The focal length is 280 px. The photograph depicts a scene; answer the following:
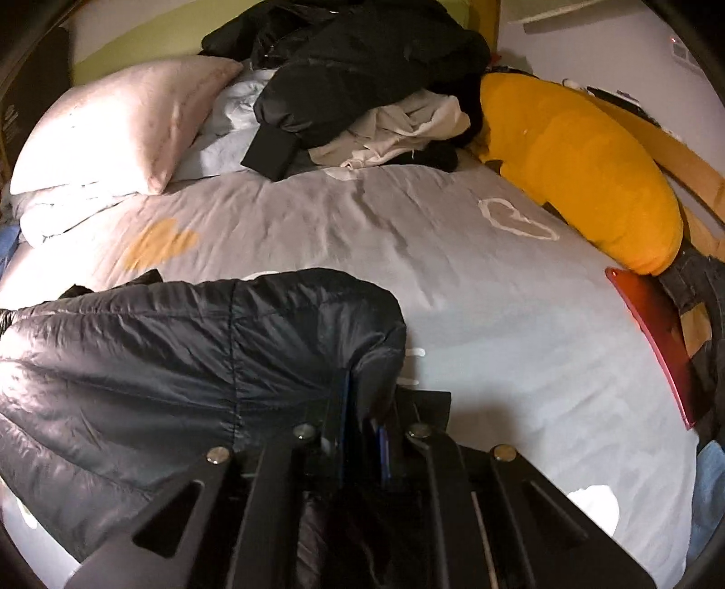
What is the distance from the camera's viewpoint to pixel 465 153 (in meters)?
0.538

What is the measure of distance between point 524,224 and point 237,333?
376mm

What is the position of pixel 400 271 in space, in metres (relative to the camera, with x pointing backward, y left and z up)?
(-0.243, -0.036, 0.030)

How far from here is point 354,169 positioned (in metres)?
0.421

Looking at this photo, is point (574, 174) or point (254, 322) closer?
point (254, 322)

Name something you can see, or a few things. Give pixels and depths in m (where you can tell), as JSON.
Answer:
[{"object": "red book", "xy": [666, 337]}, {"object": "yellow bolster", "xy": [580, 168], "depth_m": 0.271}, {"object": "sheet", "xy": [453, 281], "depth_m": 0.234}]

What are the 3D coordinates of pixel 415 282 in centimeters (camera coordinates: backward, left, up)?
(-23.2, -4.7, 2.0)

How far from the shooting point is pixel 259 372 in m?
0.136

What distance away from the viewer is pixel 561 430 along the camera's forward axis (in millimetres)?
135

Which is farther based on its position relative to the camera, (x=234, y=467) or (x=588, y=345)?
(x=588, y=345)

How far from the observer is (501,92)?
0.401 meters

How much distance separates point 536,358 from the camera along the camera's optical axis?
17.5 centimetres

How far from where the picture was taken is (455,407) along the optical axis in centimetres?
15.4

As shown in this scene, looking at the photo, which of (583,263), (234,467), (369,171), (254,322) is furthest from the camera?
(369,171)

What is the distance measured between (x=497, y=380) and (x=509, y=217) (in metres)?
0.280

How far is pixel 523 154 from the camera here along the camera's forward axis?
388 millimetres

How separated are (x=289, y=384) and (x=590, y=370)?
225 millimetres

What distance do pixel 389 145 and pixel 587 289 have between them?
0.394 meters
